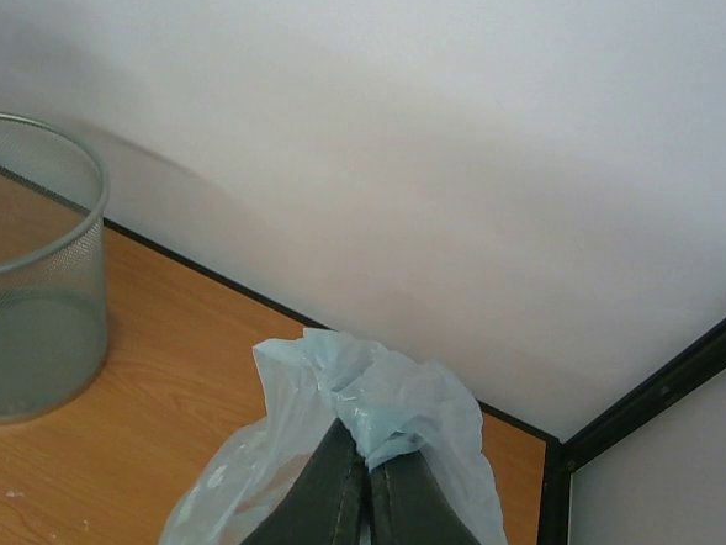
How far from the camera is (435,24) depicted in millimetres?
442

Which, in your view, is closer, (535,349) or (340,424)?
(340,424)

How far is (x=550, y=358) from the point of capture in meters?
0.645

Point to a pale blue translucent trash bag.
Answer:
(398, 406)

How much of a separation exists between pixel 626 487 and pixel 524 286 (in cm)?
28.3

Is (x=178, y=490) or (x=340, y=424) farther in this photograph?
(x=178, y=490)

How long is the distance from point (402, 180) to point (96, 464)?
47.0cm

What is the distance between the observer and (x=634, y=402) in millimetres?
615

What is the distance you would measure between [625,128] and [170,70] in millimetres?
509

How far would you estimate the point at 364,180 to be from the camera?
1.898ft

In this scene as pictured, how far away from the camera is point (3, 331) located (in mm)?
430

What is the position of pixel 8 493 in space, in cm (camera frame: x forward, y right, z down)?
(49.7, -36.6, 22.8)

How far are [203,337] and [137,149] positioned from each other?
28.3 cm

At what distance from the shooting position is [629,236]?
0.503 m

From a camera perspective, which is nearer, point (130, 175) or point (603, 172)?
point (603, 172)

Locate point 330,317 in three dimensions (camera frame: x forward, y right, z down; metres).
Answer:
(0.755, -0.050, 0.070)

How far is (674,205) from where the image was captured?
0.467 meters

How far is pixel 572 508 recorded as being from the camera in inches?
26.92
